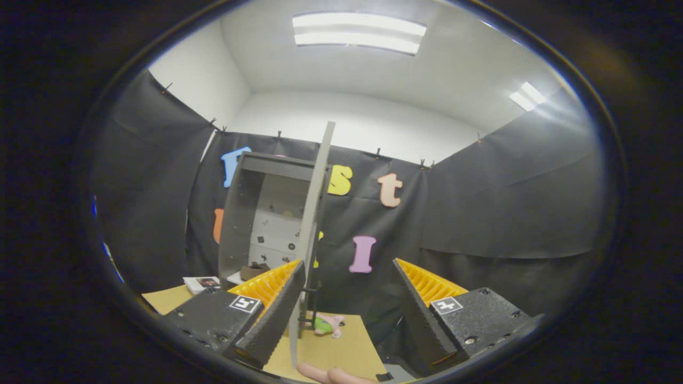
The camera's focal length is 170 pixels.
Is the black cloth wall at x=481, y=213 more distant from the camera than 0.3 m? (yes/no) yes
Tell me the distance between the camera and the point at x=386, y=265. The camera depth at the point at x=386, y=265 is 1.070 m.
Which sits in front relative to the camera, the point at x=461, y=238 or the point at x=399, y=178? In the comparison between the point at x=461, y=238 and the point at x=399, y=178, the closer to the camera is the point at x=461, y=238.
